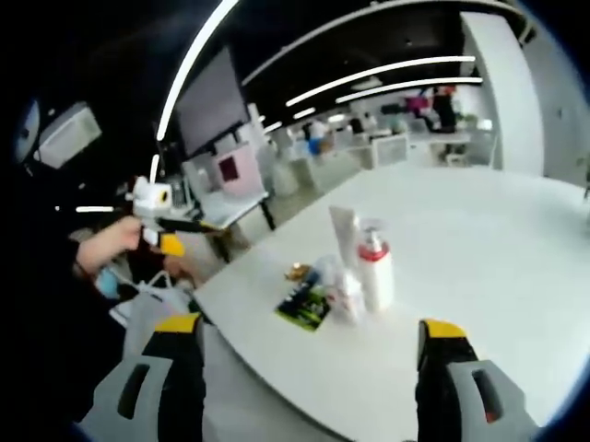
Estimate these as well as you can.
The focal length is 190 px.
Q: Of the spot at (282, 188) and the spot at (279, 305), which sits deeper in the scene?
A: The spot at (282, 188).
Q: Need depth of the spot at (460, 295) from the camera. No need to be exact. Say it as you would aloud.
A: Two hundred fifty-nine millimetres.
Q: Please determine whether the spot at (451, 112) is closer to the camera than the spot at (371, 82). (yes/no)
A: Yes.
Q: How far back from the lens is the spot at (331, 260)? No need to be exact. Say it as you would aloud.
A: Two hundred ninety-six millimetres.
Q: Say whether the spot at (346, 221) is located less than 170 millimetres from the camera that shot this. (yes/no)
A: No.
